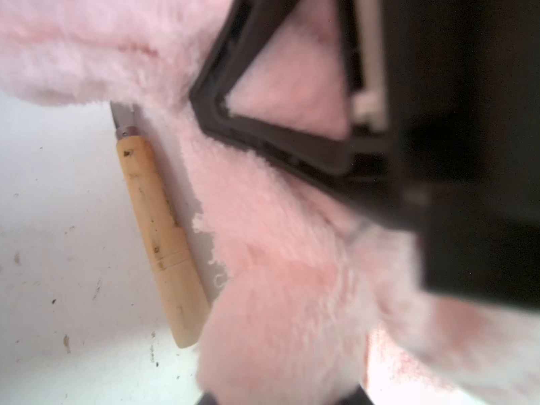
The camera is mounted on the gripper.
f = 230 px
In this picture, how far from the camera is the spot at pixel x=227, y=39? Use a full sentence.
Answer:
The photo places the spot at pixel x=227, y=39 at a depth of 2.4 inches.
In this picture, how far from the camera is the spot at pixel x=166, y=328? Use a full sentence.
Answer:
The photo places the spot at pixel x=166, y=328 at a depth of 6.2 inches.
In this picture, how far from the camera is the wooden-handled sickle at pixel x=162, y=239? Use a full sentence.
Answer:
The photo places the wooden-handled sickle at pixel x=162, y=239 at a depth of 5.5 inches.
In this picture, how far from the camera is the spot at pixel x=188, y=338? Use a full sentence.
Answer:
The photo places the spot at pixel x=188, y=338 at a depth of 5.4 inches.
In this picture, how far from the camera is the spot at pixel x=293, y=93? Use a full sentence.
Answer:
The photo places the spot at pixel x=293, y=93 at a depth of 2.4 inches.
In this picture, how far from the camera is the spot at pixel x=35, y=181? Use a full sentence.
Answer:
The photo places the spot at pixel x=35, y=181 at a depth of 6.6 inches.
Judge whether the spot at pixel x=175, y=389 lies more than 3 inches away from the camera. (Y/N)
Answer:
Y
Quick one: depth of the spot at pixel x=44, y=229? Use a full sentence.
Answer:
The estimated depth of the spot at pixel x=44, y=229 from the camera is 6.5 inches.
